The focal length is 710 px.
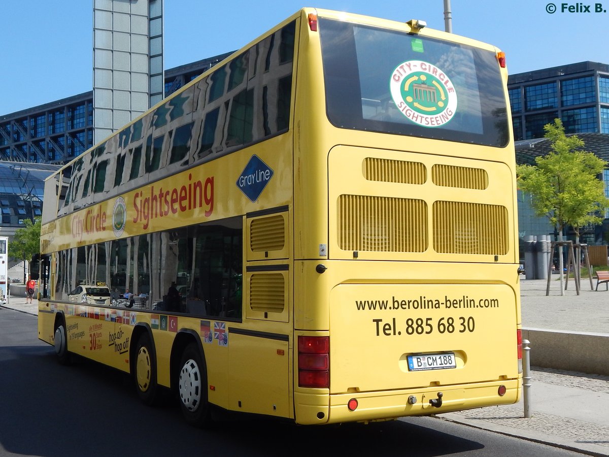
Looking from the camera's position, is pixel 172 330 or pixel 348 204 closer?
pixel 348 204

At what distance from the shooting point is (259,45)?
718 cm

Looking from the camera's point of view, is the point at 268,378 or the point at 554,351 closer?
the point at 268,378

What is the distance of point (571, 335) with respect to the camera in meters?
11.1

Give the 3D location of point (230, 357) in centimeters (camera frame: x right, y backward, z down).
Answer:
(-74, -720, 130)

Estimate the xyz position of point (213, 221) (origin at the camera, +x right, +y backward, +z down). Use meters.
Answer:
(-1.00, -7.82, -0.08)

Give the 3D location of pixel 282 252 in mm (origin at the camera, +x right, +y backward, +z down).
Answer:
(-193, -6398, 212)

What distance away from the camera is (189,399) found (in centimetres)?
823

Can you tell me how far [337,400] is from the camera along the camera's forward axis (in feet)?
19.8

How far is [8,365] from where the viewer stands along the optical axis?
14.3m

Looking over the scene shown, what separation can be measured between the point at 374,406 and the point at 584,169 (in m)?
37.8

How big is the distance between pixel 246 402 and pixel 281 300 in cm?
119

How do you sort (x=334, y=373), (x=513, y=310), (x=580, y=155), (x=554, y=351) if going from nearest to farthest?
1. (x=334, y=373)
2. (x=513, y=310)
3. (x=554, y=351)
4. (x=580, y=155)

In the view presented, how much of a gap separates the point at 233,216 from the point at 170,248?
1.91 meters

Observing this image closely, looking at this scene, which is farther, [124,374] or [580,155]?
[580,155]

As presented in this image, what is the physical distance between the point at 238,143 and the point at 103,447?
3.40 m

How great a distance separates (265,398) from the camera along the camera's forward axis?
6.53 meters

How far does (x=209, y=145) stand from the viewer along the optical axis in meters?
8.08

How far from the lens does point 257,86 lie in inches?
279

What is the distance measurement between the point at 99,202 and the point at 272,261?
649cm

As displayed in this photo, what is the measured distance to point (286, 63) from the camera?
6555 mm

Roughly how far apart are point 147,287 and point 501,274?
4.85 m

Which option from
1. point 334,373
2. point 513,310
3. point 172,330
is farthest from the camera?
point 172,330
